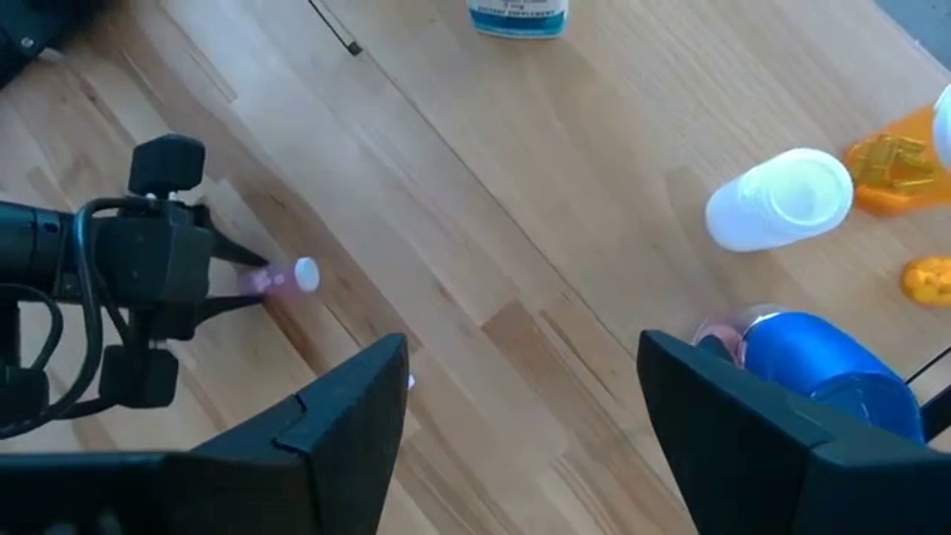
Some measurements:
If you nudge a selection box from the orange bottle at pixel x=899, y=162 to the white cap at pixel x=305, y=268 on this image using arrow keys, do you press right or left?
Left
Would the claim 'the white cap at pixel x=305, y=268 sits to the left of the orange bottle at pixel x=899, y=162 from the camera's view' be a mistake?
No
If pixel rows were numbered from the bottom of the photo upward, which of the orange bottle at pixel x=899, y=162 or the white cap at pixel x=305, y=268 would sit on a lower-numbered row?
The white cap
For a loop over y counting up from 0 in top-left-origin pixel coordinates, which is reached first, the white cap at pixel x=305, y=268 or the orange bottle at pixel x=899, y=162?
The orange bottle
